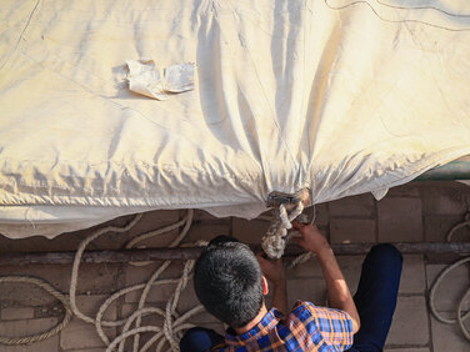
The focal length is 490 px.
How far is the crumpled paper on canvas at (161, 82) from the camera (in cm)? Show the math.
Opposite edges: (125, 80), (196, 80)
Actual size ≈ 26.6 cm
Size in the image = 196 − 125 = 71 px
Depth = focal length × actual size / size in the image = 490 × 26.6 / 71 = 183.6 cm
